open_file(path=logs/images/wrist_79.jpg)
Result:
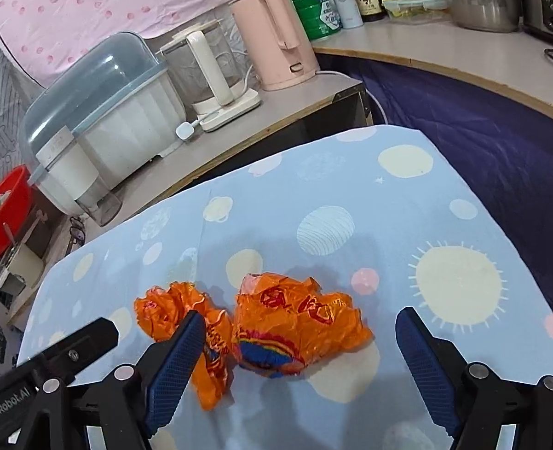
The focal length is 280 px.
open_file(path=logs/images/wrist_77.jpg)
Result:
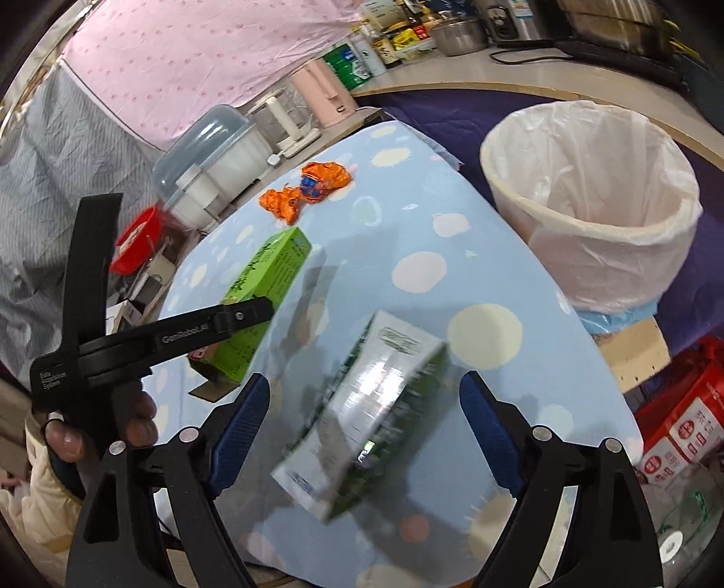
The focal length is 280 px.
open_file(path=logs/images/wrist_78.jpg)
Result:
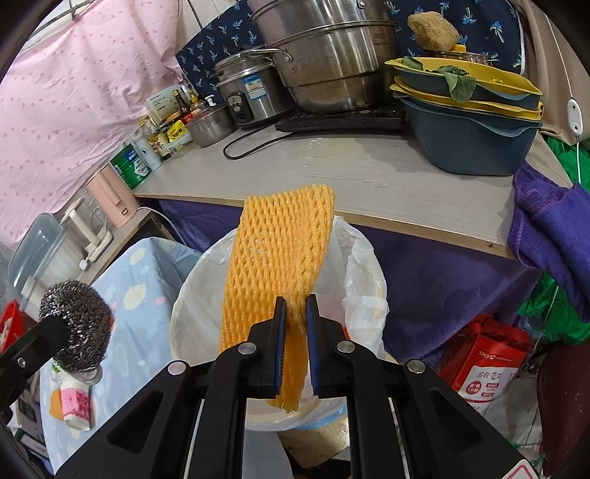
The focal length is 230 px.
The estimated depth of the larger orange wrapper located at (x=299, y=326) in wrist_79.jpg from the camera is 133 millimetres.
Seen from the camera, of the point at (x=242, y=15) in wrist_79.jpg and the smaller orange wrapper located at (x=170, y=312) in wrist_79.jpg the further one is the point at (x=242, y=15) in wrist_79.jpg.
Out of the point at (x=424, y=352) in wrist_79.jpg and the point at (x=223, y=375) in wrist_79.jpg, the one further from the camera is the point at (x=223, y=375) in wrist_79.jpg.
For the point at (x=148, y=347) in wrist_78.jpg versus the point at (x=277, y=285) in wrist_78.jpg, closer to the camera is the point at (x=277, y=285) in wrist_78.jpg.
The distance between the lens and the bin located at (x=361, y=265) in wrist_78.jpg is 209 millimetres.
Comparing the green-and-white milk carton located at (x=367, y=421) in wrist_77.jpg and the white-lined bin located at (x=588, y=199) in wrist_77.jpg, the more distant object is the white-lined bin.
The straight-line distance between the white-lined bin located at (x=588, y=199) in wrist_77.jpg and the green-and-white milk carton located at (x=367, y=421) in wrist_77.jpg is 428 millimetres.
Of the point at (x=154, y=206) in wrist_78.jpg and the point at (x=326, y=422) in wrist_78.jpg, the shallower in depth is the point at (x=326, y=422) in wrist_78.jpg.
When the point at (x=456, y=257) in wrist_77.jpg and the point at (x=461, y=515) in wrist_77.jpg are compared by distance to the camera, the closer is the point at (x=461, y=515) in wrist_77.jpg.
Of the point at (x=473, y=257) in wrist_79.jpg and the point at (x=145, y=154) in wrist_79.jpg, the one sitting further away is the point at (x=145, y=154) in wrist_79.jpg.
